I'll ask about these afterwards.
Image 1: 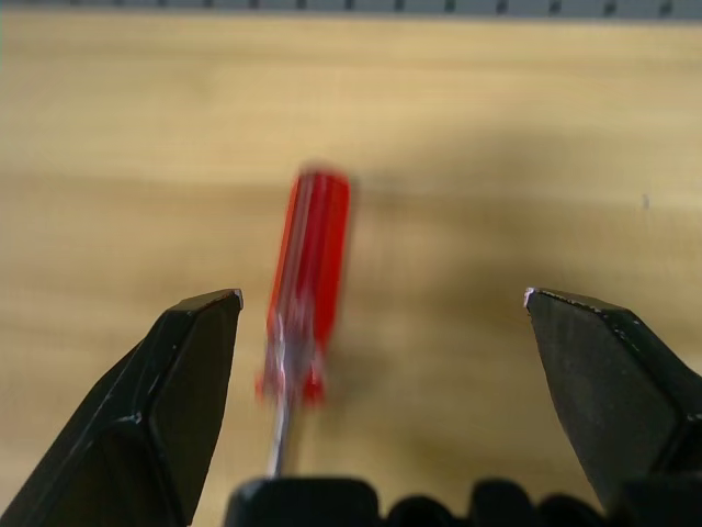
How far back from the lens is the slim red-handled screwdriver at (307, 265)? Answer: Around 0.160 metres.
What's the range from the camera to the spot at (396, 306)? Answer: That's 0.161 metres.
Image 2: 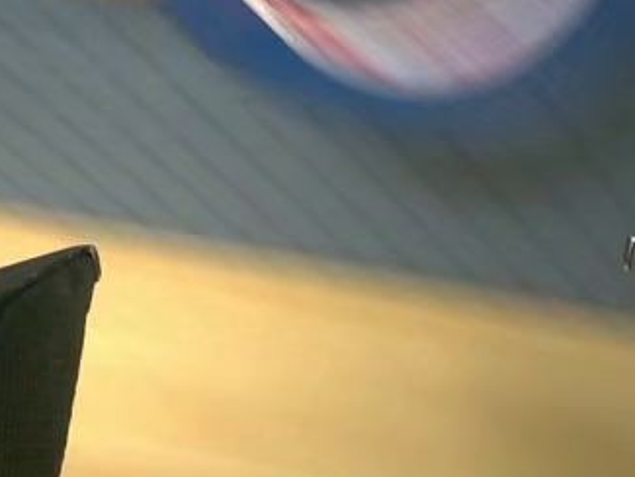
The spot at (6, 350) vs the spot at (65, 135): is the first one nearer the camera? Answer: yes
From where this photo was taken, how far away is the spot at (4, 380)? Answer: Estimated at 0.074 metres.
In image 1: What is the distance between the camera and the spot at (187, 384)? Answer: I'd estimate 0.071 metres.
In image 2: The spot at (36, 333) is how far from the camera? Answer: Close to 0.082 metres.
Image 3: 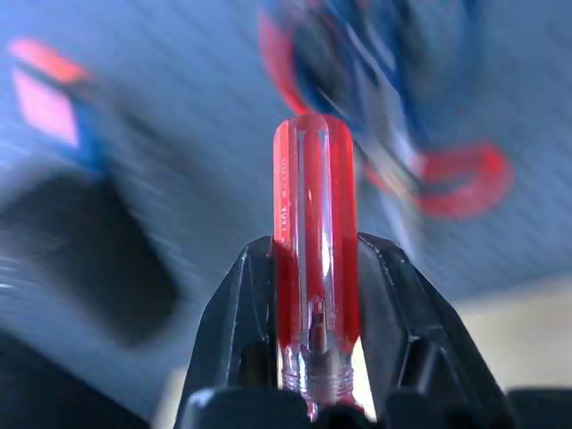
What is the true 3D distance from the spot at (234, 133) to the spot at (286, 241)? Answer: Best guess: 0.190 metres.
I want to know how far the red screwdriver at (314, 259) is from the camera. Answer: Around 0.092 metres.
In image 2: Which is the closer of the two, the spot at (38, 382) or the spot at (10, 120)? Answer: The spot at (38, 382).
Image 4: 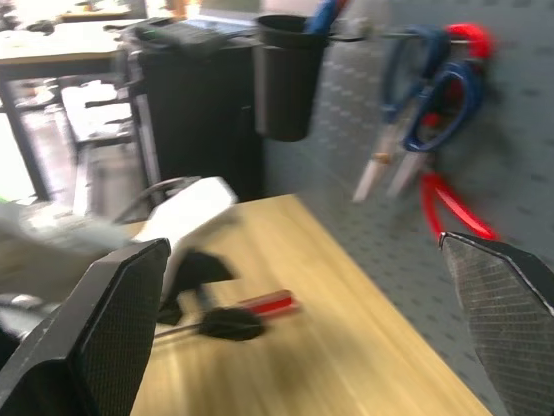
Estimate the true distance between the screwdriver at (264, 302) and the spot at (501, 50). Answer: The distance is about 0.318 metres.
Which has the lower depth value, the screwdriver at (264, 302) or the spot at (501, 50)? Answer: The spot at (501, 50), I think.
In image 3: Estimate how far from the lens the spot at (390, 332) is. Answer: It's about 0.069 metres away.
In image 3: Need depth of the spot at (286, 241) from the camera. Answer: The camera is 0.096 metres from the spot at (286, 241).
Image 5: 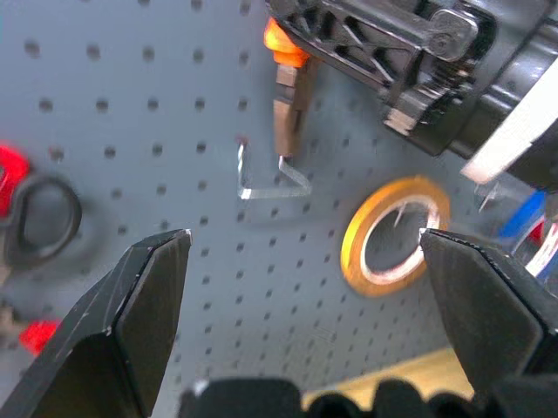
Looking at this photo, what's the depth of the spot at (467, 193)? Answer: Depth: 0.313 metres.
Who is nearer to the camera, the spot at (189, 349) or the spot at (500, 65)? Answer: Looks like the spot at (500, 65).
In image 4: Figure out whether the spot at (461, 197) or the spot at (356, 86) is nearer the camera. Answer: That's the spot at (461, 197).
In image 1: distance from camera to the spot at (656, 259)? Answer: I'd say 0.165 metres.
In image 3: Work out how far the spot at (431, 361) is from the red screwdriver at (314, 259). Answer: Around 0.038 metres, point to point.
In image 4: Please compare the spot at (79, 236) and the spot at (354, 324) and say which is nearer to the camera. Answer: The spot at (79, 236) sits closer.
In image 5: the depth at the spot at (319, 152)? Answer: 0.246 metres from the camera.
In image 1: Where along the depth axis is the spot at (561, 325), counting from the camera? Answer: About 0.089 metres from the camera.
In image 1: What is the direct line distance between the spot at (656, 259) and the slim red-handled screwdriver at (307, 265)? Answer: It's about 0.134 metres.
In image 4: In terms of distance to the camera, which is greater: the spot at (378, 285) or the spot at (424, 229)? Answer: The spot at (378, 285), it's more distant.
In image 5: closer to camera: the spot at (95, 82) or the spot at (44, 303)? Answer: Pretty sure it's the spot at (95, 82).
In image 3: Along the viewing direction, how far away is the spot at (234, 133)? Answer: 0.268 metres, roughly.
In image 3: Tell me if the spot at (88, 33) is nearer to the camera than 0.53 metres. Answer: yes
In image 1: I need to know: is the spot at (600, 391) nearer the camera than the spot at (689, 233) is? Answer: yes
